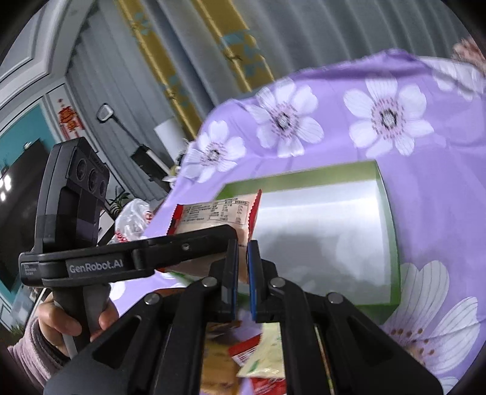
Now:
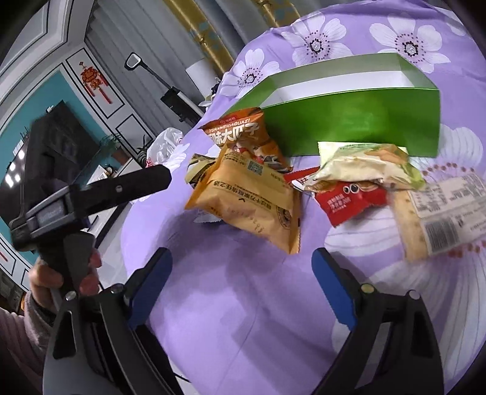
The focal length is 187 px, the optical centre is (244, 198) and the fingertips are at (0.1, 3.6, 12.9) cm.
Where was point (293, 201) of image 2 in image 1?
[234, 375]
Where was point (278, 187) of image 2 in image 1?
[222, 364]
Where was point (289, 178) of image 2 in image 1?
[233, 352]
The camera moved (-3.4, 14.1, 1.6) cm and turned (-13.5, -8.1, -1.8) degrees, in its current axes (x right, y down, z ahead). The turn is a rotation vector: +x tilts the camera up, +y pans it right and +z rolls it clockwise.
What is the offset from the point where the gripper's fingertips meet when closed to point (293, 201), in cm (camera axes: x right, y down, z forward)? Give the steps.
In image 1: (234, 375)
Lens distortion: too large to triangulate
Depth ≈ 15.5 cm
Right of the camera = (x - centre x) · depth / focal length = (293 - 244) · 15.5 / 187 = 4.1 cm
Down from the camera = (y - centre y) · depth / focal length = (201 - 198) · 15.5 / 187 = 0.2 cm
From the fingertips = (right, down, depth) - fingertips = (4.1, 0.2, 15.5) - (0.1, 3.6, 12.9) = (4.0, -3.4, 2.6) cm
Would closing now pinch that exact spot? no
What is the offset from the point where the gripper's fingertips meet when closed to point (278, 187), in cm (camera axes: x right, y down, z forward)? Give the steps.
In image 1: (222, 364)
Lens distortion: too large to triangulate
Depth ≈ 15.3 cm
Right of the camera ≈ 2.9 cm
Down from the camera ≈ -1.0 cm
From the fingertips = (right, down, depth) - fingertips = (2.9, -1.0, 15.3) - (0.1, 3.6, 12.9) = (2.8, -4.6, 2.4) cm
Would closing now pinch that exact spot? no
